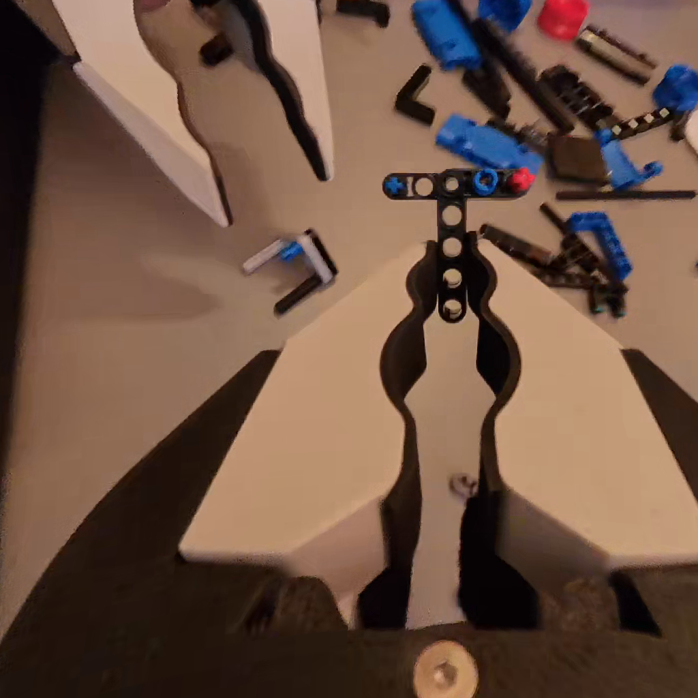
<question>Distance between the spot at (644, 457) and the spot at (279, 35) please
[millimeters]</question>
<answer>184mm</answer>
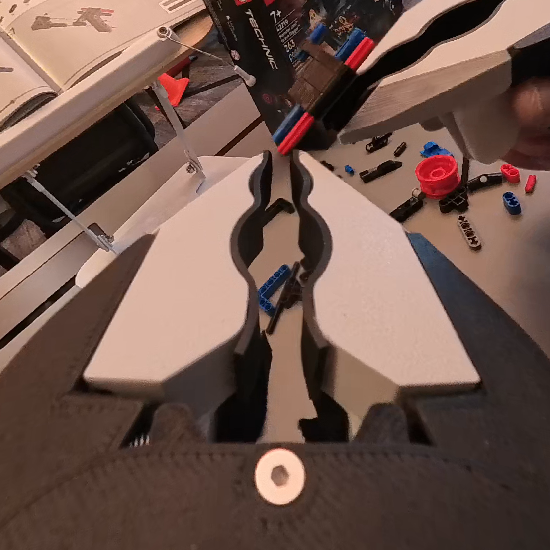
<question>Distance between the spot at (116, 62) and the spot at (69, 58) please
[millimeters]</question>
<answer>40mm</answer>
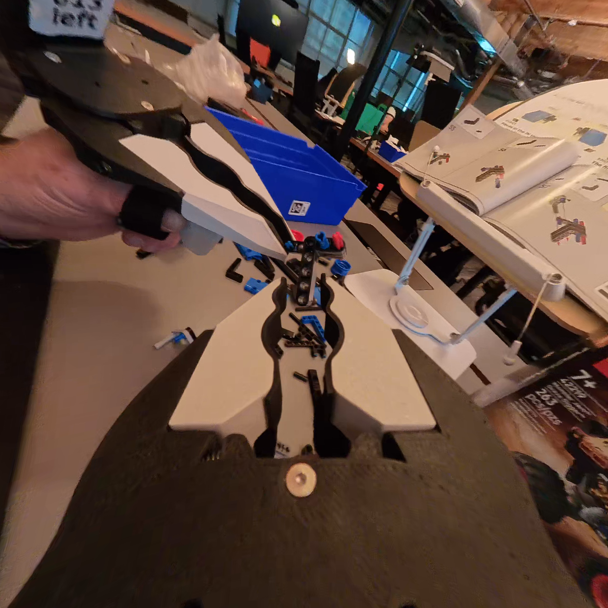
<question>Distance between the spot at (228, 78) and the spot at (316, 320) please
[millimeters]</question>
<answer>831mm</answer>
